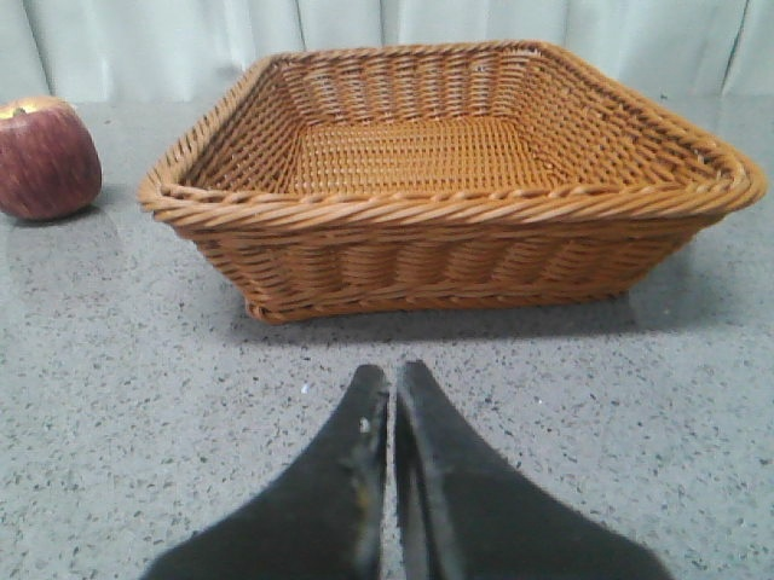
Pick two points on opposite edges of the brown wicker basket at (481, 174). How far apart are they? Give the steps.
Real size: about 23.5 cm
Opposite edges: (139, 197), (744, 156)
Size in pixels = sqrt((744 - 139)^2 + (197 - 156)^2) = 606 px
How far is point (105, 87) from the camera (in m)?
0.65
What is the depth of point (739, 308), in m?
0.27
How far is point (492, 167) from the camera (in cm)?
39.6
